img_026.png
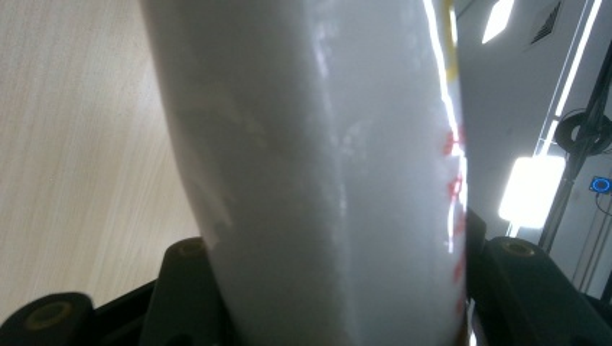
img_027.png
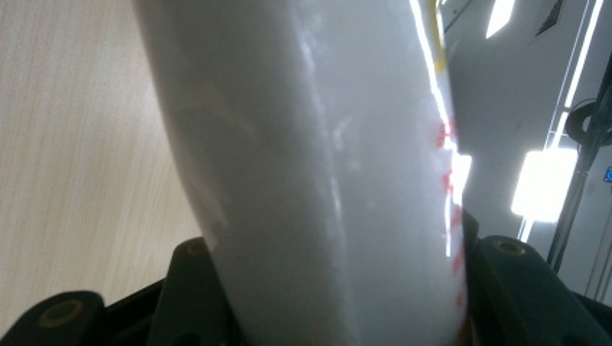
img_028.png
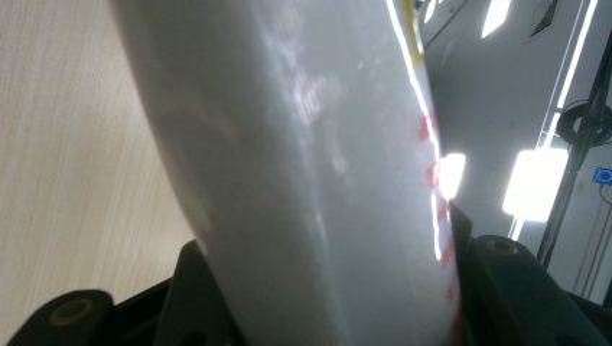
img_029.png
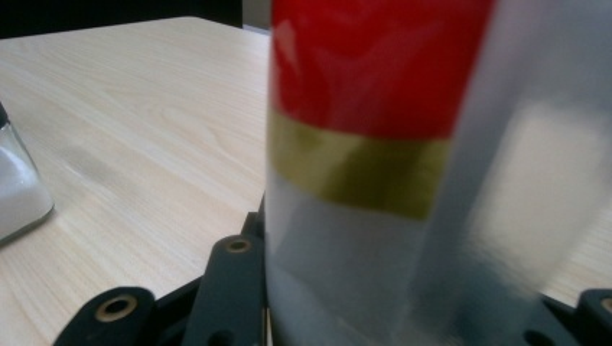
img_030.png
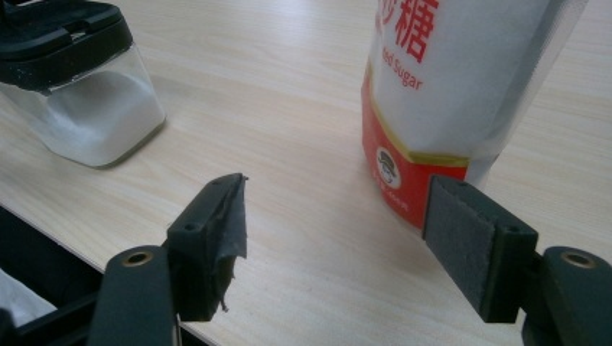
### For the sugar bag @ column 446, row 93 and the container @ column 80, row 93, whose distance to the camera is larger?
container

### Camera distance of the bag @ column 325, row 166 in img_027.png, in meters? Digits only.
0.05

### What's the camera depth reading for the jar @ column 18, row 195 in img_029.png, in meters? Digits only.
0.18

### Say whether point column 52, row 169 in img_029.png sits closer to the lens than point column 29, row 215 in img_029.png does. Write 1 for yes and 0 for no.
0

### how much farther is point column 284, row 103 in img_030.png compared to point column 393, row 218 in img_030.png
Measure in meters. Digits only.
0.09

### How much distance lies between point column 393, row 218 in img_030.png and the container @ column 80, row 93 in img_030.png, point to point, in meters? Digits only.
0.20

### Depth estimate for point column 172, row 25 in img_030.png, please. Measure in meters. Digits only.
0.40

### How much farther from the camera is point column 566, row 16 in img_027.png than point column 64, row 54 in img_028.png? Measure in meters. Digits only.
2.62

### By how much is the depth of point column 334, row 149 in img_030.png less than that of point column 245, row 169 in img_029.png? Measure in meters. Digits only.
0.04

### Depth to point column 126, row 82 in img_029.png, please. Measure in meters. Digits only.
0.38

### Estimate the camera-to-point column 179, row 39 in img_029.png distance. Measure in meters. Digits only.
0.54

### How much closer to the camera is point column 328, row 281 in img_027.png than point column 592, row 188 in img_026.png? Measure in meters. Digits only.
2.56

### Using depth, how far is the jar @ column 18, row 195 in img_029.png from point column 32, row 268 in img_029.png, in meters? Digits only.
0.04

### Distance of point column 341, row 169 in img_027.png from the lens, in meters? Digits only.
0.05

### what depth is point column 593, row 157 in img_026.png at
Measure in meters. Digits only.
2.66

